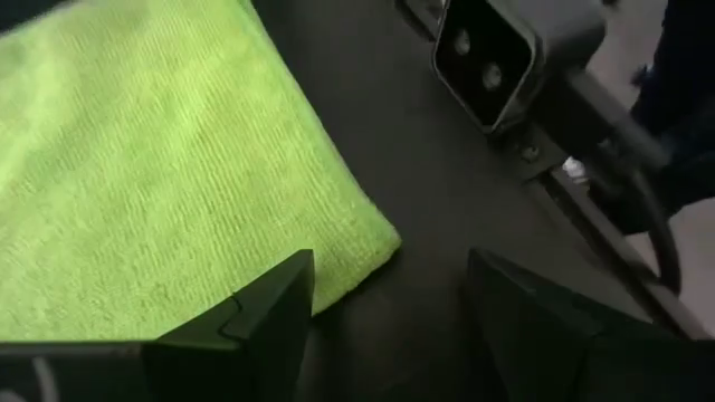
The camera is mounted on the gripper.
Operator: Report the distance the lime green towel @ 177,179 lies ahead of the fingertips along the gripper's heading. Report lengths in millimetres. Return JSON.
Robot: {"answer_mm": 41}
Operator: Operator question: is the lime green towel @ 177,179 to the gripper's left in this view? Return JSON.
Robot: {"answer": true}
